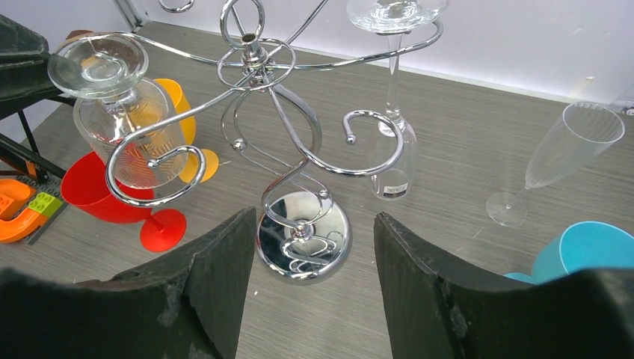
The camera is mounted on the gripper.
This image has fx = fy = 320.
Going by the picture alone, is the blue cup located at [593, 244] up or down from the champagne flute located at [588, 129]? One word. Down
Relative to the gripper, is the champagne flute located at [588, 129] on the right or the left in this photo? Right
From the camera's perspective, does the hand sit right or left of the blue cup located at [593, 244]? Left
